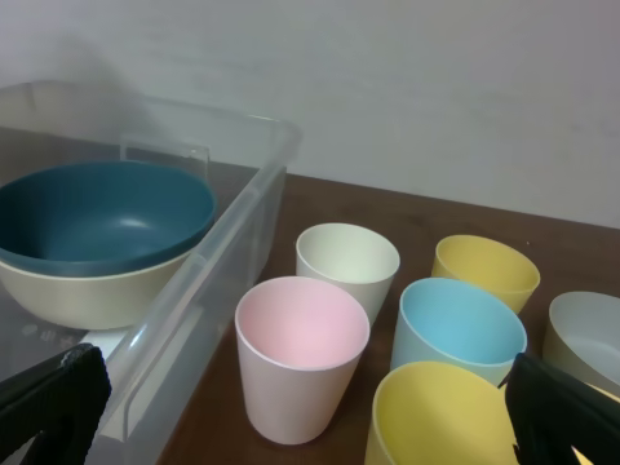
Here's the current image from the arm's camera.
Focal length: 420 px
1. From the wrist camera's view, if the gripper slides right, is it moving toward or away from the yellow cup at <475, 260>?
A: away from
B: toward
B
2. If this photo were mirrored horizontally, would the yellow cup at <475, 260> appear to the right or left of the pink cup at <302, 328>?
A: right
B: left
B
